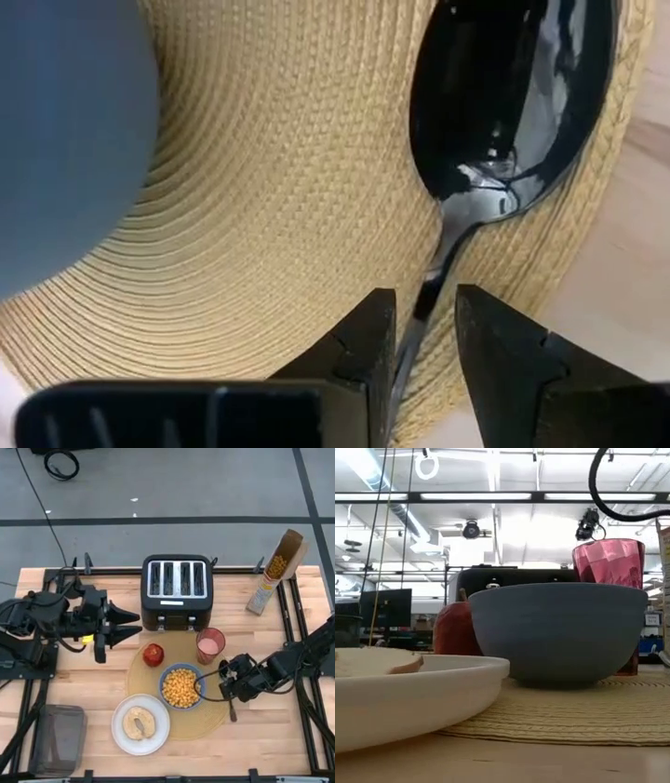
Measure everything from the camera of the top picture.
What lateral correction lines the TCP up with the metal spoon at (506, 101)?
=> right by 1.9 cm
Per the end effector's camera, does it need to go up or down to point at the metal spoon at (506, 101)?
=> up
Quick check: fingertips to the metal spoon at (506, 101), along the approach axis, how far?
=> 1.0 cm
